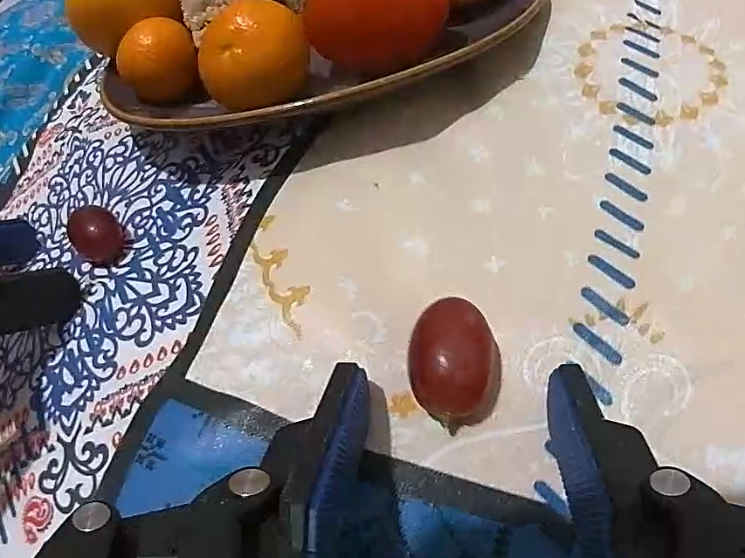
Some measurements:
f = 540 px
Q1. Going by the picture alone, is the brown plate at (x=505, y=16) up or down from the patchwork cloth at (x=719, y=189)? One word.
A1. Up.

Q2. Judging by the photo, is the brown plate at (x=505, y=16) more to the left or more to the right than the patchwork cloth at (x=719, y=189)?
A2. Left.

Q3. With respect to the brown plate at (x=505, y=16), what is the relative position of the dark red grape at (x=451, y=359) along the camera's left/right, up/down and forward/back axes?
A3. 1.9 cm to the left, 10.8 cm down, 6.7 cm back.

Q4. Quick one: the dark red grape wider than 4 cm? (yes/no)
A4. No.

